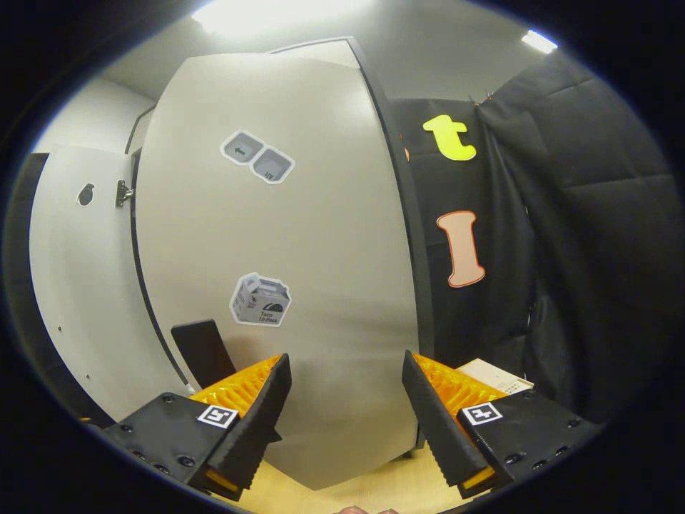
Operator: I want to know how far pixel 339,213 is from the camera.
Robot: 23.6 cm
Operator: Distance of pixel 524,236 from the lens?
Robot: 69.0 cm
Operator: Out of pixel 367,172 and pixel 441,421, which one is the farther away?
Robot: pixel 367,172
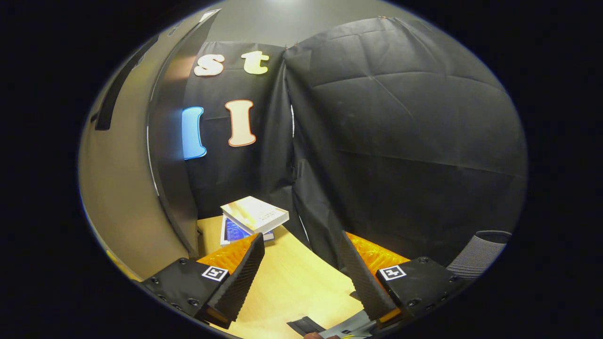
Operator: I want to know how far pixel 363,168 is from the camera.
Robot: 59.0 cm
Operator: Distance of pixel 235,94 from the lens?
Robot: 68.8 cm
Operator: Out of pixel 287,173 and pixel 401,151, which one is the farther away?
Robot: pixel 287,173
